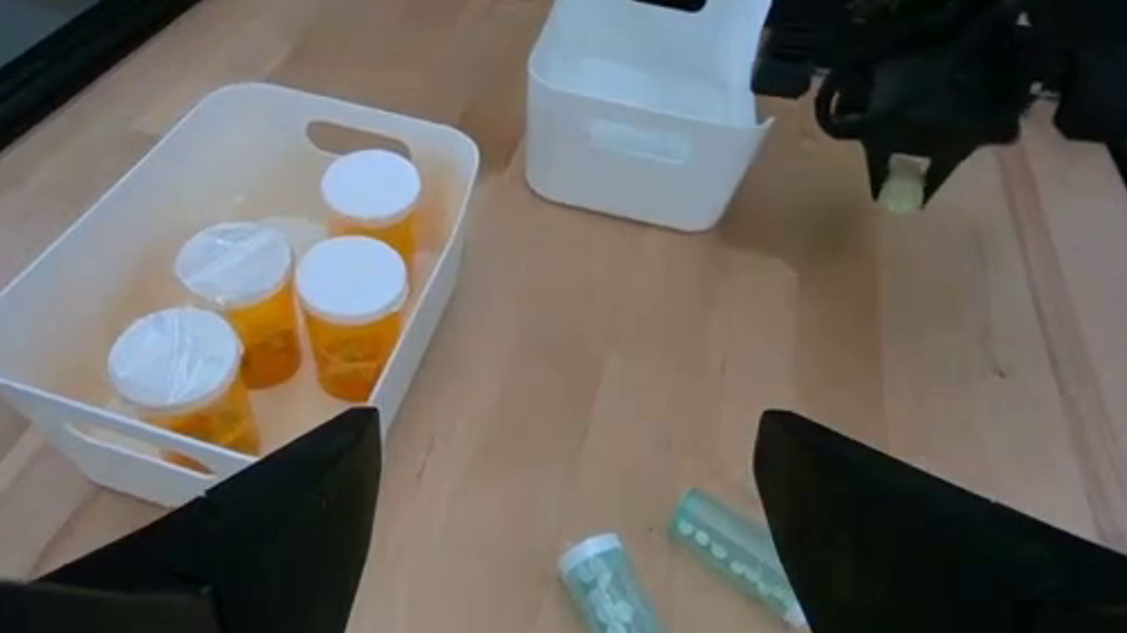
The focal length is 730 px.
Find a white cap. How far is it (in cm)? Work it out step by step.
Location: (351, 277)
Opposite edges: (297, 280), (407, 280)
Size in pixels = 407 - 297 = 110 px
Physical size ~ 4.4 cm
Depth = focal length * physical size / size in pixels = 730 * 4.4 / 110 = 29.2 cm
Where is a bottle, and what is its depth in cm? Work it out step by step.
Location: (171, 367)
Opposite edges: (114, 346), (246, 389)
Size in pixels = sqrt((246 - 114)**2 + (389 - 346)**2) = 139 px
Physical size ~ 4.8 cm
Depth = focal length * physical size / size in pixels = 730 * 4.8 / 139 = 25.2 cm
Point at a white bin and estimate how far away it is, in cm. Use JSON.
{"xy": [645, 129], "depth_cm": 39.8}
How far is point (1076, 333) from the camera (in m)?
0.42
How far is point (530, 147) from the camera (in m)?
0.43
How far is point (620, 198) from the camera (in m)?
0.44
